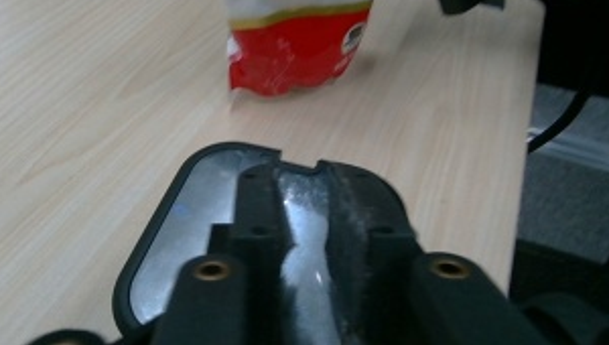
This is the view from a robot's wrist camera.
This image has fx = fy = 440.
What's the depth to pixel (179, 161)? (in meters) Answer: approx. 0.255m
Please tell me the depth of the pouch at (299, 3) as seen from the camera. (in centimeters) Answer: approx. 24.3cm
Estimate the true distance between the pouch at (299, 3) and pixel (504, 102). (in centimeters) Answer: approx. 15.9cm
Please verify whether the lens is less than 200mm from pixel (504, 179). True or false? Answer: false
